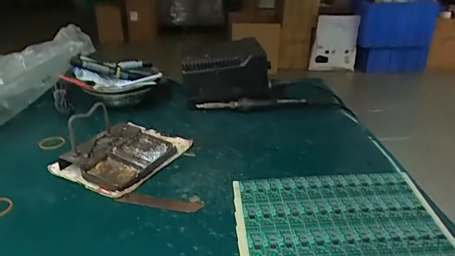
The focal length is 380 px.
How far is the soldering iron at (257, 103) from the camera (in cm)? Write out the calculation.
Edge pixels: (203, 103), (306, 103)
True size across the line of sight: about 17.1 cm
Size in pixels = 306 - 203 = 103 px
Depth = focal length * true size / size in pixels = 380 * 17.1 / 103 = 63.1 cm
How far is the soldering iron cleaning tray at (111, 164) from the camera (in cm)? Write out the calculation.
Edge pixels: (47, 167), (192, 141)
True size across the line of sight: about 19.4 cm
Size in pixels = sqrt((192 - 47)^2 + (167 - 141)^2) = 147 px
Depth = focal length * true size / size in pixels = 380 * 19.4 / 147 = 50.1 cm
